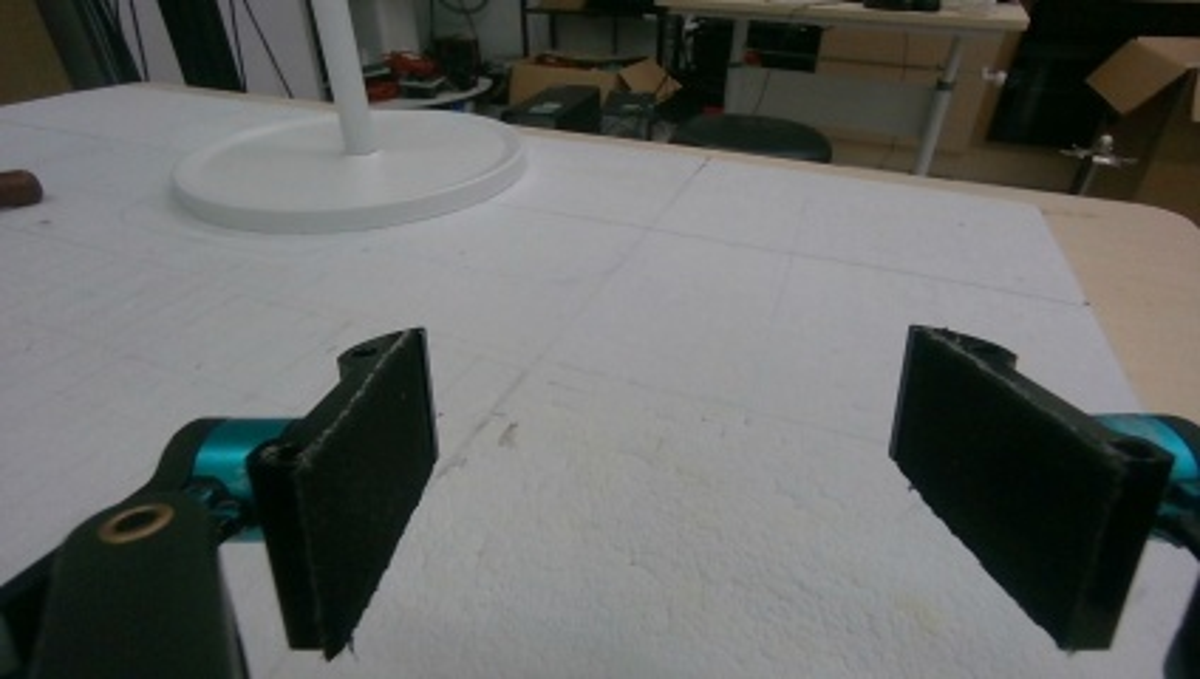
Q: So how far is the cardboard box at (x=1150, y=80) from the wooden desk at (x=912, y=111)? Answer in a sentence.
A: The Euclidean distance from the cardboard box at (x=1150, y=80) to the wooden desk at (x=912, y=111) measures 55.2 cm.
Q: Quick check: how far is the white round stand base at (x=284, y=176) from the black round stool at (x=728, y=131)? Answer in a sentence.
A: In the real scene, the white round stand base at (x=284, y=176) and the black round stool at (x=728, y=131) are separated by 106.5 cm, point to point.
